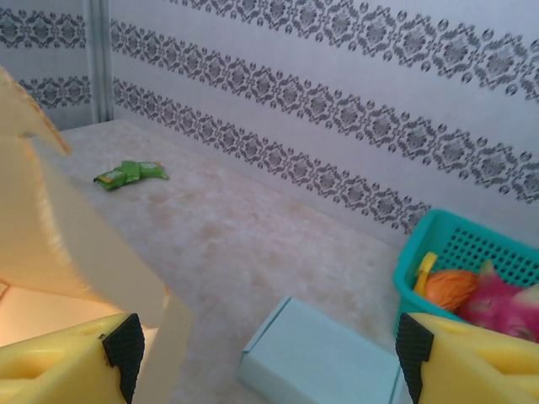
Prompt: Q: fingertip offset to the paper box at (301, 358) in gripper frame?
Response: 3.4 cm to the right; 22.0 cm down; 17.1 cm forward.

